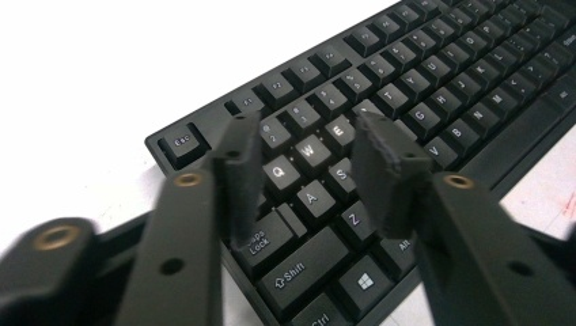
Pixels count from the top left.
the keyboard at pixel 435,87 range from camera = 6.6 in.
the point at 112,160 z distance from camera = 6.0 in.
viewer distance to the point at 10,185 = 5.6 in.
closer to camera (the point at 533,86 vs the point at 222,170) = The point at 222,170.
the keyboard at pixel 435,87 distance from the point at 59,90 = 8.6 in.
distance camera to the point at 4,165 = 5.8 in.
